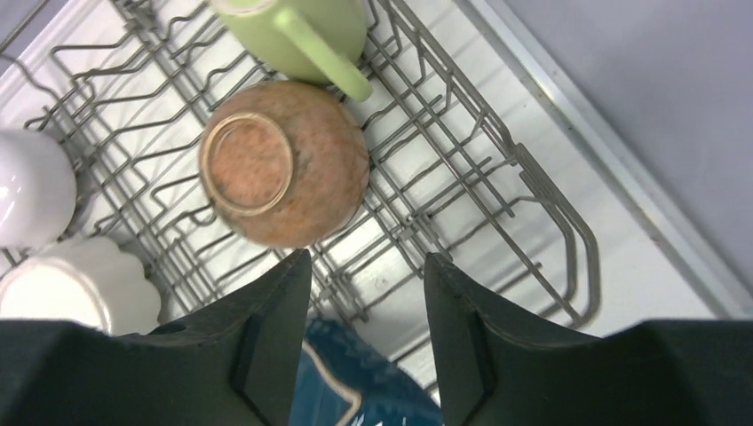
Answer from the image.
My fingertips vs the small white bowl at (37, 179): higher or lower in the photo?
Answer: lower
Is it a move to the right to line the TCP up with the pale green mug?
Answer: nope
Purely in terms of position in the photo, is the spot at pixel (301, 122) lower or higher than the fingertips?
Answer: higher
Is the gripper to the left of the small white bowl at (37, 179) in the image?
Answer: nope
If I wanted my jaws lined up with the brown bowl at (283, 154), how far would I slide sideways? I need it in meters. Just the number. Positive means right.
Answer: -0.054
